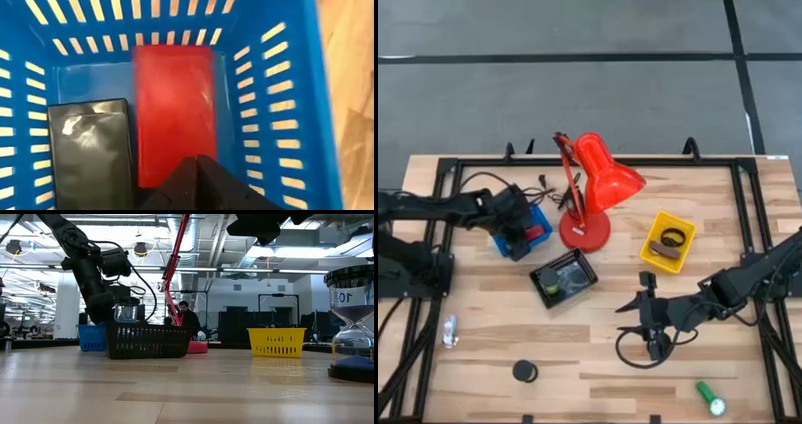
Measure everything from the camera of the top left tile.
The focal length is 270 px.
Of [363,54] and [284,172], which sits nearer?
[284,172]

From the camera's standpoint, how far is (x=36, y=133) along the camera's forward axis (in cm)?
10.8

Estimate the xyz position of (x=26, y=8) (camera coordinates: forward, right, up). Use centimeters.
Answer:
(9.1, -5.5, 3.3)

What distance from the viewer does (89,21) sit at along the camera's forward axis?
0.102 meters

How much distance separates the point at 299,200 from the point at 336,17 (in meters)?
0.110

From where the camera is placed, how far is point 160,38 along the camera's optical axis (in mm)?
120

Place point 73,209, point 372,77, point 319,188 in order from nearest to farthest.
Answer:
1. point 319,188
2. point 73,209
3. point 372,77

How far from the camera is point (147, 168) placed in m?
0.108

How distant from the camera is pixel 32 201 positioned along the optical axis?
100 mm

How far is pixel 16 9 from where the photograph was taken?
0.297ft

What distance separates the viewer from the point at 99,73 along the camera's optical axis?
0.132 meters

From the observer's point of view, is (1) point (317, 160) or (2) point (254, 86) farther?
(2) point (254, 86)

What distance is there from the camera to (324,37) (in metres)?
0.152

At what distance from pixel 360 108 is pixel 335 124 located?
0.056ft

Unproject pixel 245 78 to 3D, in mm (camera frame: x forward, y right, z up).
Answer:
(123, 26, 12)

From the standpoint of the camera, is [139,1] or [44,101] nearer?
[139,1]

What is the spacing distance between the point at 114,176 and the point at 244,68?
7.4 centimetres

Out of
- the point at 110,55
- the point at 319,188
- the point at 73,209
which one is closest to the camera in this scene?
the point at 319,188

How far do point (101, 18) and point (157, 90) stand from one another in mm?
35

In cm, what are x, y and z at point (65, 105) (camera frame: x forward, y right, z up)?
(11.0, -5.1, 0.0)

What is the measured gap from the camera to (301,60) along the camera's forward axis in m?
0.091

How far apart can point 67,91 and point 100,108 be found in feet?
0.099
